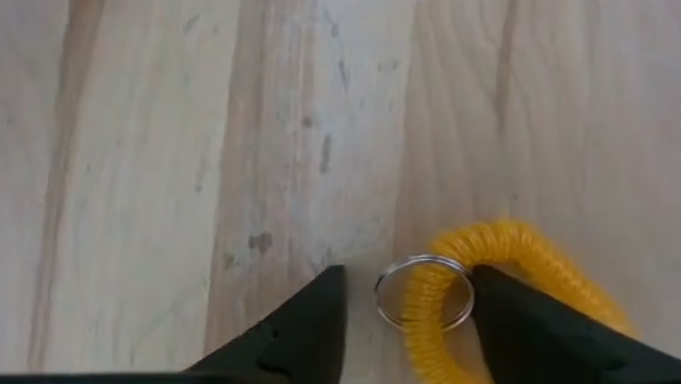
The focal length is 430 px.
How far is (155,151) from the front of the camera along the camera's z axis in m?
0.106

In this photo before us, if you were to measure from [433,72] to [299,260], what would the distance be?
53mm

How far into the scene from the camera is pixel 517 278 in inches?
3.84

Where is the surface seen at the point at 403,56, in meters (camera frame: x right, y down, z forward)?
(0.015, -0.031, 0.100)

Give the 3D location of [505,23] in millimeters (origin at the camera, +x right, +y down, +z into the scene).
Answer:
(38, -39, 97)

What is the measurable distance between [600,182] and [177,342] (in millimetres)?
106

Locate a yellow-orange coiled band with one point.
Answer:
(544, 260)

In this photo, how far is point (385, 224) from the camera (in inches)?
3.82

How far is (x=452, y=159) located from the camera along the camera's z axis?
3.82 inches

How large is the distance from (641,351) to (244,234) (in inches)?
3.21

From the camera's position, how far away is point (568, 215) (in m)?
0.095

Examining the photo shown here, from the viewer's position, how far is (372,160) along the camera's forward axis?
10.1 cm

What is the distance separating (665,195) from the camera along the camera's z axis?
9.2 cm

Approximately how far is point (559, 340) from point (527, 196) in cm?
3.9

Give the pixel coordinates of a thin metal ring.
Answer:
[424,292]

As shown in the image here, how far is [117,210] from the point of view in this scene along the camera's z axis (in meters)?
0.108
